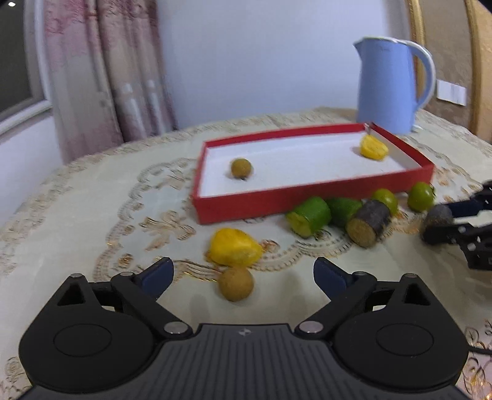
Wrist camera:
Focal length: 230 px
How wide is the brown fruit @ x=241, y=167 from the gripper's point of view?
approximately 2.9 centimeters
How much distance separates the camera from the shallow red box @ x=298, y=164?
approximately 33.7 centimeters
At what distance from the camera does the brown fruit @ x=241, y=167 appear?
approximately 30.7 centimeters
